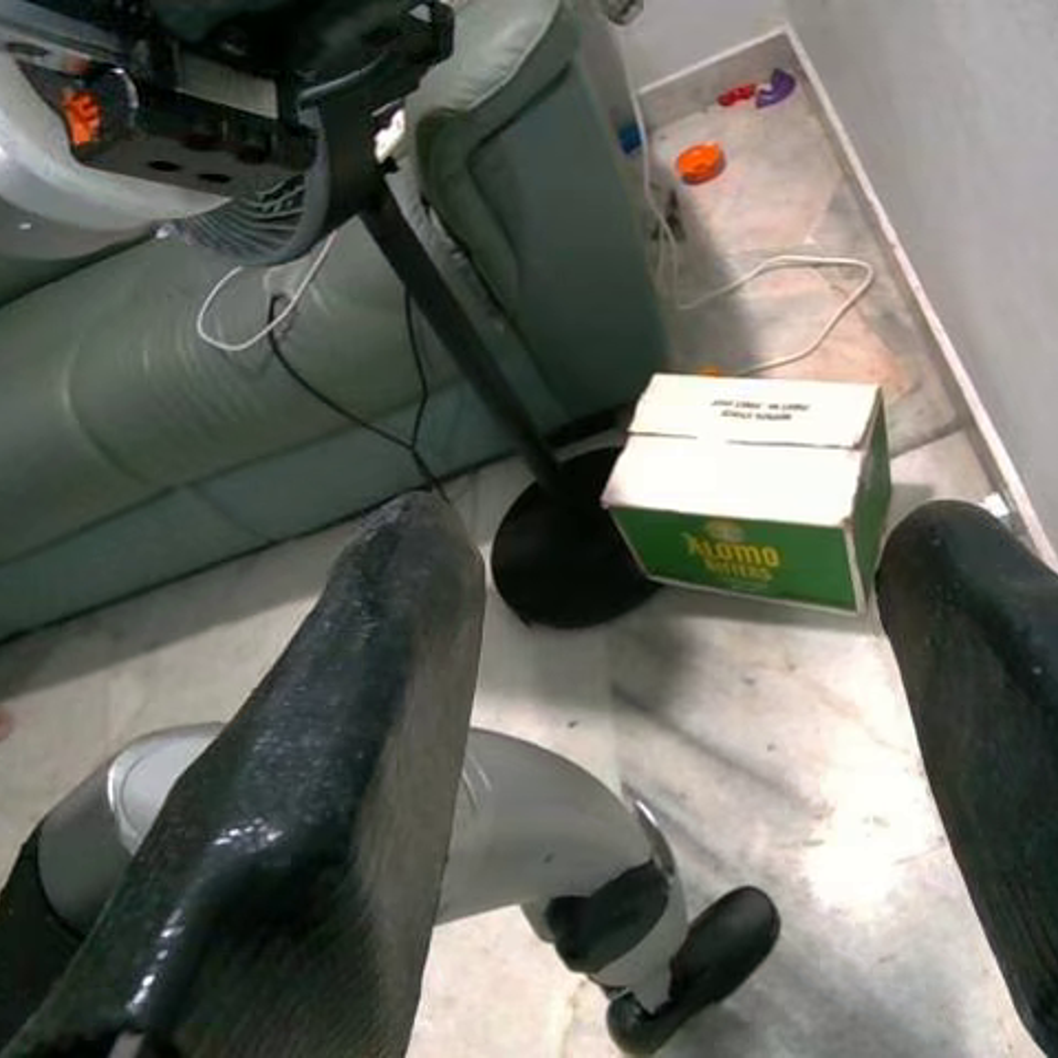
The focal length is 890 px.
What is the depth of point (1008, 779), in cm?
7.1
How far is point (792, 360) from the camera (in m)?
1.132
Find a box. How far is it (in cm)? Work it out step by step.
Position in the image: (748, 486)
Edge pixels: (619, 459), (886, 503)
Size in the image = √((886 − 619)² + (503 − 459)²) = 271 px
True size ≈ 28.3 cm
Depth = focal length × true size / size in the image = 890 × 28.3 / 271 = 92.9 cm
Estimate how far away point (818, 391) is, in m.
0.924
